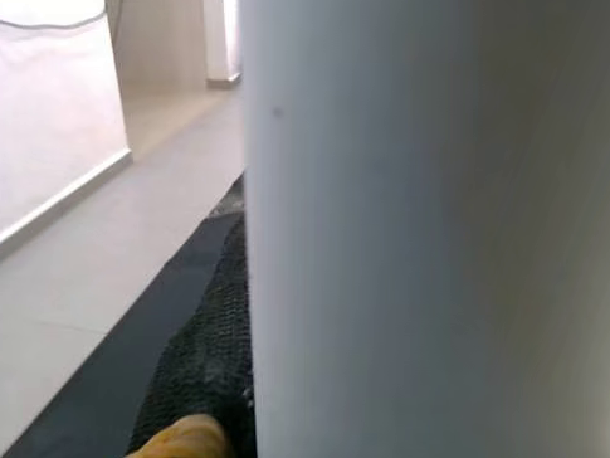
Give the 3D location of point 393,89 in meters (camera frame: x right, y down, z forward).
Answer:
(0.008, -0.012, 0.044)

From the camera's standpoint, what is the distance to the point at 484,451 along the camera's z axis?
0.202ft

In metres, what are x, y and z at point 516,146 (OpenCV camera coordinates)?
(0.019, -0.007, 0.044)

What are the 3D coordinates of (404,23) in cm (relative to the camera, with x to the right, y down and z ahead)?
(0.8, -1.7, 4.2)

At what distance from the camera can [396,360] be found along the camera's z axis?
0.057 m

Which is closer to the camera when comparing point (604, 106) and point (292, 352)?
point (604, 106)

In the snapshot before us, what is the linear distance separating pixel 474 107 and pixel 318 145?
0.050 feet

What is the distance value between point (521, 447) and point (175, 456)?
41 mm

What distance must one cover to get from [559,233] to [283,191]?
0.091 ft

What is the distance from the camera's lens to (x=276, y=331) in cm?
6.3

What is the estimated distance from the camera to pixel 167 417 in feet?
0.213

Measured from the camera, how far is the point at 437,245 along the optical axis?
5.0 cm

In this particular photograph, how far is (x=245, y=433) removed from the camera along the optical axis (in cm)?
6.7

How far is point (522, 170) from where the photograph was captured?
4.5 centimetres

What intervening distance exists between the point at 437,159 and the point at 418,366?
0.95 inches

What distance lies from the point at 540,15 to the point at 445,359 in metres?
0.036

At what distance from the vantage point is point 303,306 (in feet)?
0.192

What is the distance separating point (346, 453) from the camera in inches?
2.54
